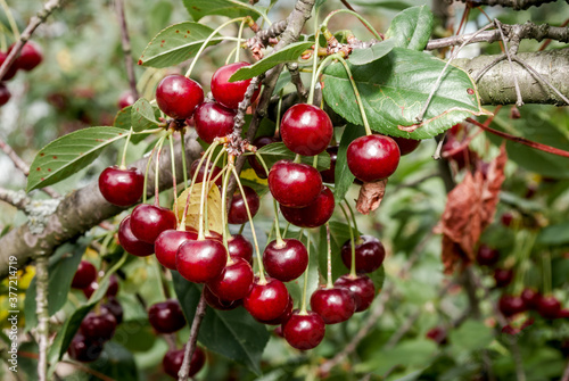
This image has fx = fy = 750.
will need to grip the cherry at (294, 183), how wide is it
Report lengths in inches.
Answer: 0.8 inches
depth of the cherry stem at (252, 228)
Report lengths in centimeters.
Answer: 29.9 centimeters
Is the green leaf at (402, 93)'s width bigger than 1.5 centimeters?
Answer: yes
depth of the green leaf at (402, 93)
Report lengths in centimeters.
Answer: 27.7 centimeters
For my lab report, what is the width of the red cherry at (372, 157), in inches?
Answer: 0.7 inches
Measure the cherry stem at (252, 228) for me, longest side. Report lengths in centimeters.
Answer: 5.0 centimeters
